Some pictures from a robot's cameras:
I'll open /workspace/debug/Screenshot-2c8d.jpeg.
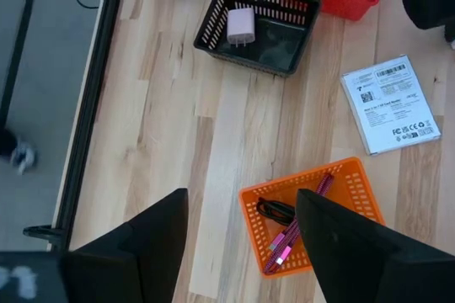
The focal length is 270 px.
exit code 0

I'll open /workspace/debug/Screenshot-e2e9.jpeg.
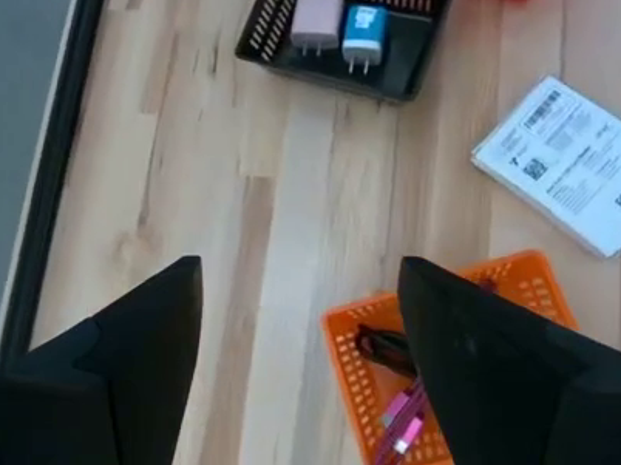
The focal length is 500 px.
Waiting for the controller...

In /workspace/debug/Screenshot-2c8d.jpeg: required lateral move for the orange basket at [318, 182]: right
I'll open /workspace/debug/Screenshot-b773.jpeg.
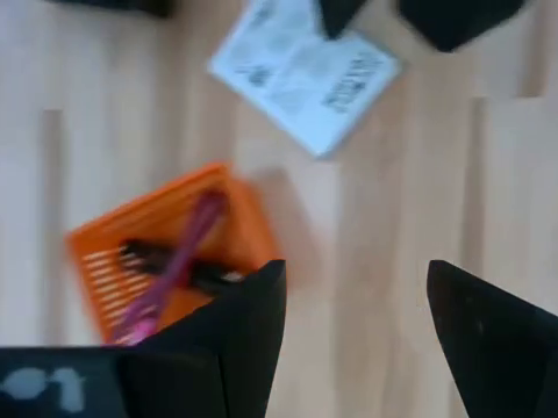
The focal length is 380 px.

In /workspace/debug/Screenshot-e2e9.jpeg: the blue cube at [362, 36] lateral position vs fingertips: 2.9 inches right
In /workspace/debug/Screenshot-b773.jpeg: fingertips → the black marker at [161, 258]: 9.5 inches
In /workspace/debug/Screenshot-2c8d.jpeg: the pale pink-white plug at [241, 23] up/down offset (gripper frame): 4.0 inches up
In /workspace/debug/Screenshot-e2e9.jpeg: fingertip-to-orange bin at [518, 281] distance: 12.0 inches
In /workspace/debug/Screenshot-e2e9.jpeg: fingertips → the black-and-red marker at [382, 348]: 11.3 inches
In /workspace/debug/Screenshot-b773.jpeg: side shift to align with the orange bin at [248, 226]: 2.5 inches left
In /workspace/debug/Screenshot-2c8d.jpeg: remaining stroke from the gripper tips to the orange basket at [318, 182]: 9.7 inches
